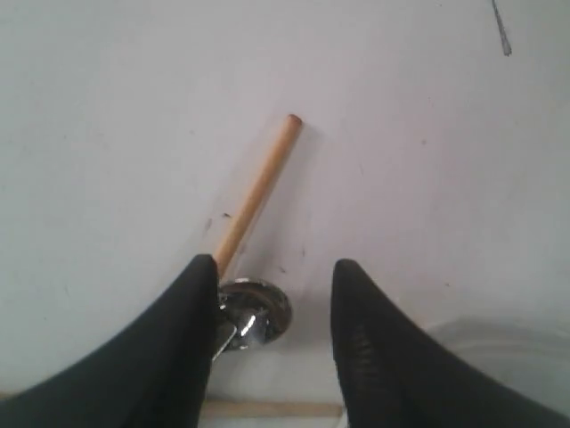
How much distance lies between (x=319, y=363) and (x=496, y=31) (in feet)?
0.56

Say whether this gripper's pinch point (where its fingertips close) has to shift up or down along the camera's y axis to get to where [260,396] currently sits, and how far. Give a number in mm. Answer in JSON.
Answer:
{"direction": "down", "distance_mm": 51}

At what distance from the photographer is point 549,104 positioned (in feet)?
0.70

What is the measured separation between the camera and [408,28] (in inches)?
7.64

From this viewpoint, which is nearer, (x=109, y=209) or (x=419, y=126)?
(x=109, y=209)

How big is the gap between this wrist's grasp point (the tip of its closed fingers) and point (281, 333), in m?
0.07

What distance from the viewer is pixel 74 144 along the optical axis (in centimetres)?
16.3

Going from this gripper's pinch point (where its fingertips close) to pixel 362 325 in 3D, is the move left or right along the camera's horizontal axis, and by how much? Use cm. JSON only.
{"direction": "right", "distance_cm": 2.0}

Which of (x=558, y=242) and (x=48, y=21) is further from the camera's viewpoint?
(x=558, y=242)

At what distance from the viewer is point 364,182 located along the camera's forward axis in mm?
191

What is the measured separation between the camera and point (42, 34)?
160 millimetres

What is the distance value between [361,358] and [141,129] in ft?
0.38

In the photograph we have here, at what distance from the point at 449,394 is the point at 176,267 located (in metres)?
0.12

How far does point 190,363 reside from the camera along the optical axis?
10.3 cm

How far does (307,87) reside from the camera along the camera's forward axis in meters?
0.18

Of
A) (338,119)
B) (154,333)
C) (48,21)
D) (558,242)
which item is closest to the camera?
(154,333)

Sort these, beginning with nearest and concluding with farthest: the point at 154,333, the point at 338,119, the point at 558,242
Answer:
1. the point at 154,333
2. the point at 338,119
3. the point at 558,242

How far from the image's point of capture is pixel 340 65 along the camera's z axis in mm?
187

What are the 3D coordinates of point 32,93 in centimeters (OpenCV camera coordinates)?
(-9.0, -3.7, 15.9)

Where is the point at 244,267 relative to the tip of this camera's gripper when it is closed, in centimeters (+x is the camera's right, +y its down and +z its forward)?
(-1.6, -0.2, 5.9)

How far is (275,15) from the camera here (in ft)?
0.59

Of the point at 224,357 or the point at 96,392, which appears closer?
the point at 96,392

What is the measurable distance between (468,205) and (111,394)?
17.9 cm

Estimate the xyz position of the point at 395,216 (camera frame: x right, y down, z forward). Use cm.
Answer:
(5.0, 0.9, 19.5)

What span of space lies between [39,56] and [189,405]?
0.13m

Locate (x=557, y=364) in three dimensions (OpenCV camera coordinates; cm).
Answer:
(13.5, 8.3, 21.8)

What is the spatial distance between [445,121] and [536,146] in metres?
0.05
